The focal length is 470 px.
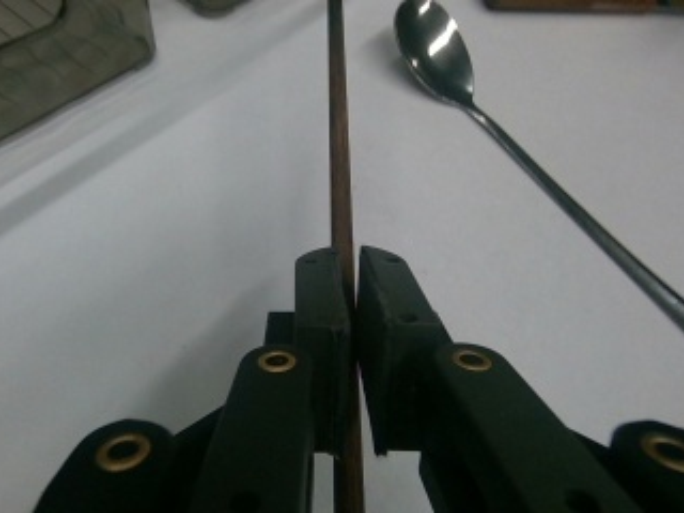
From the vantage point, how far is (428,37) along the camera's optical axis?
19.7cm

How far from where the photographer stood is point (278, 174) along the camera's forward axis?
0.549 feet

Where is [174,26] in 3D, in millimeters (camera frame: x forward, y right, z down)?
(198, -74, -101)

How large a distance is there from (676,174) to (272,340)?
0.668 ft

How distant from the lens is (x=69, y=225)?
5.57 inches

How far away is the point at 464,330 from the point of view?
0.150m

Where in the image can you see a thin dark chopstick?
(336,129)

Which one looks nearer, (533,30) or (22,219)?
(22,219)

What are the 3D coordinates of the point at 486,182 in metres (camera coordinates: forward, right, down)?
(0.184, 0.055, -0.029)

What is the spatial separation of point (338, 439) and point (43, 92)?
153mm

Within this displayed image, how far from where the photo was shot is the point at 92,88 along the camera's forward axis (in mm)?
168

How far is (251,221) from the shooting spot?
15.5 centimetres

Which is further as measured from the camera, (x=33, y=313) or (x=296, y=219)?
(x=296, y=219)

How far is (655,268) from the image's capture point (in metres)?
0.178

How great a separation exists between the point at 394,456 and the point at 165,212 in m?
0.102

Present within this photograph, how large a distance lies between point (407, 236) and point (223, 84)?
0.097m

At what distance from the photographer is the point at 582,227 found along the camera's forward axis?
7.15 inches

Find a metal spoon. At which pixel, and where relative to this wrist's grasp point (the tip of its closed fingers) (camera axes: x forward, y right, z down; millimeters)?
(439, 54), offset (84, 40, -92)

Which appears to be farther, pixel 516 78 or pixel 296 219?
pixel 516 78
